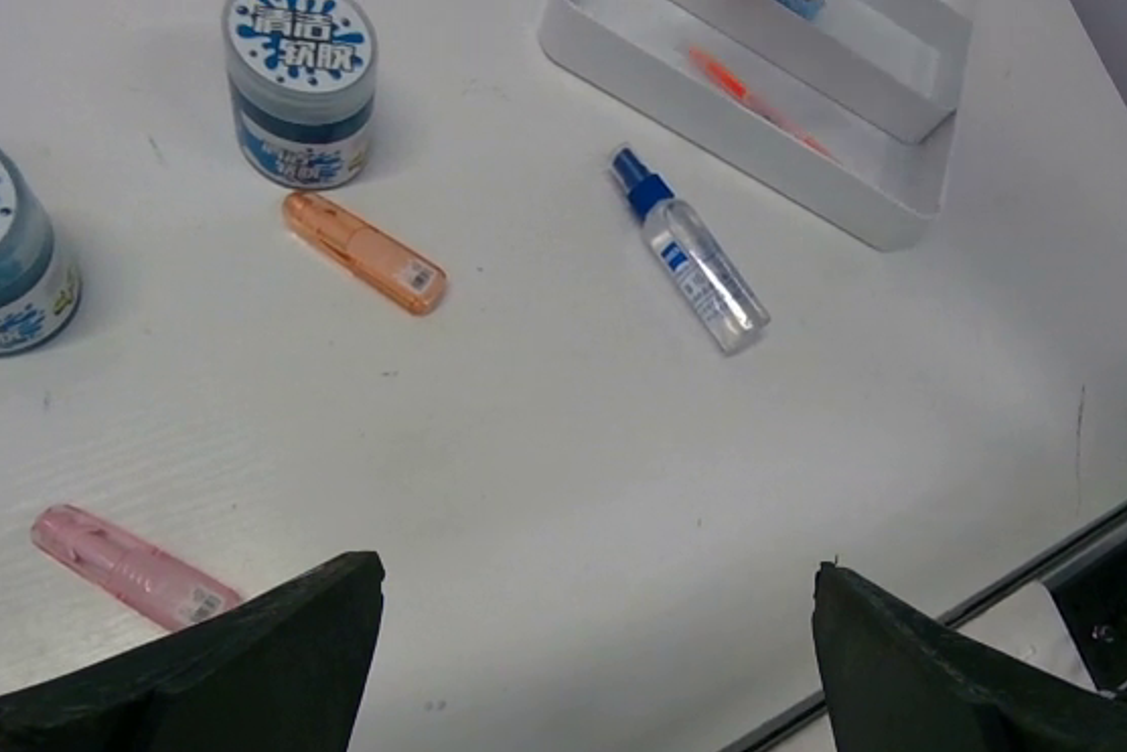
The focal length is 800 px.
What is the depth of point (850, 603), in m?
0.123
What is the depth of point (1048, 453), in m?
0.537
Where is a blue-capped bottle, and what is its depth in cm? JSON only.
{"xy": [675, 236], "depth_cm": 44.3}
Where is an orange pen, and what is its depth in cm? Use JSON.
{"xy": [410, 278], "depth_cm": 39.2}
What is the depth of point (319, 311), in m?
0.385
